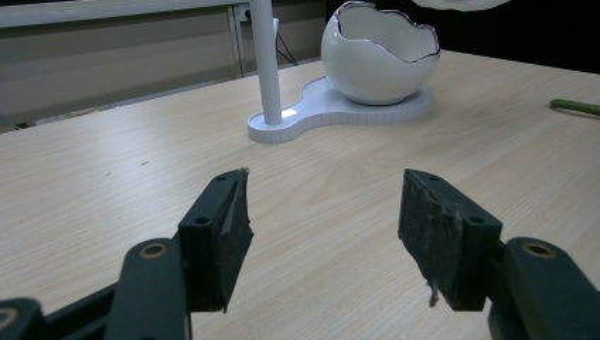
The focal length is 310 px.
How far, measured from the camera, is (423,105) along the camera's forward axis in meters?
0.366

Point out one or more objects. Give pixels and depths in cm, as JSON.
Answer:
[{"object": "bowl", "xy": [379, 54], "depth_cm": 30.5}, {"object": "upright post", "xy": [265, 60], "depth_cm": 29.9}]

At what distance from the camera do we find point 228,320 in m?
0.155

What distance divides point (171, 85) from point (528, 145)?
1.668m

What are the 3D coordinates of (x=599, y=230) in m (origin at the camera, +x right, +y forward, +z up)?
(0.196, 0.199, -0.040)

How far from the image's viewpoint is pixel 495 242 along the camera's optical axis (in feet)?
0.227

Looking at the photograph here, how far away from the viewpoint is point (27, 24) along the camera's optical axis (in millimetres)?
1219

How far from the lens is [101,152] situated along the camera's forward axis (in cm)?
32.7

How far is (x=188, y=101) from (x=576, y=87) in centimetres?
54.3

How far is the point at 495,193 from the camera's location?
0.771ft

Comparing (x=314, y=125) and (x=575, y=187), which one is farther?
(x=314, y=125)

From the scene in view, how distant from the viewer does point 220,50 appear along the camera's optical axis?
165.9cm

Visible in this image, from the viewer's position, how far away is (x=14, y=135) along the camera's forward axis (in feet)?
1.239

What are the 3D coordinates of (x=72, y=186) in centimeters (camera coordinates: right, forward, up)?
(-20.1, 27.1, -1.5)

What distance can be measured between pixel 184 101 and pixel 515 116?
434 millimetres

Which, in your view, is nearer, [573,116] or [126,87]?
[573,116]

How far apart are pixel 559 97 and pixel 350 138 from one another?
295mm

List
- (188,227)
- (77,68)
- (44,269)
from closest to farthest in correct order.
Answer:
(188,227), (44,269), (77,68)
